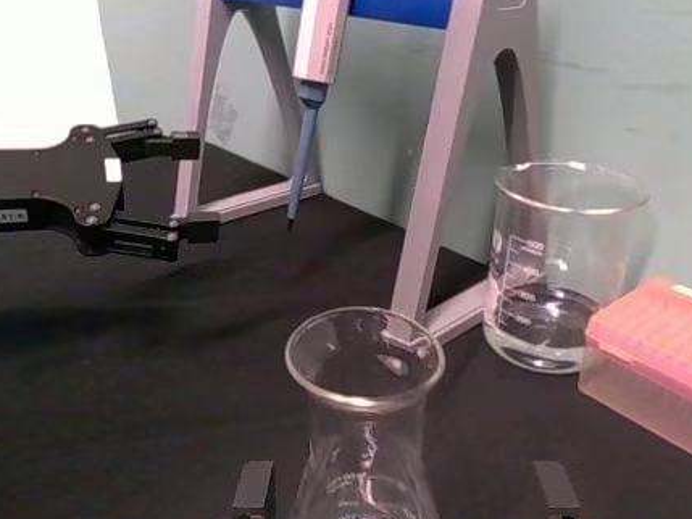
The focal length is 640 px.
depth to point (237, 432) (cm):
36
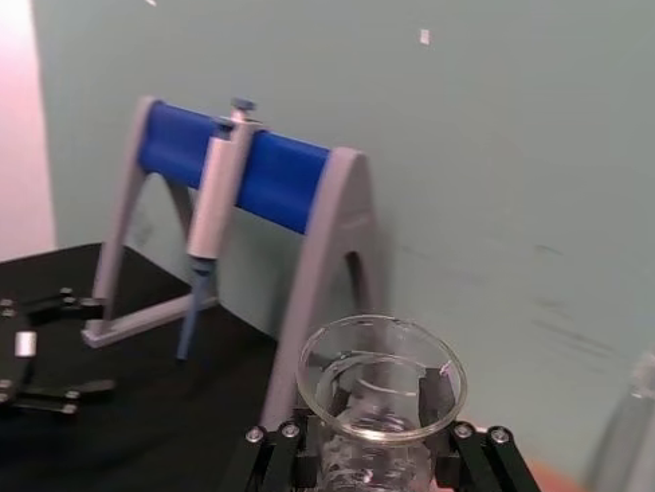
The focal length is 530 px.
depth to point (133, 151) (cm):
56
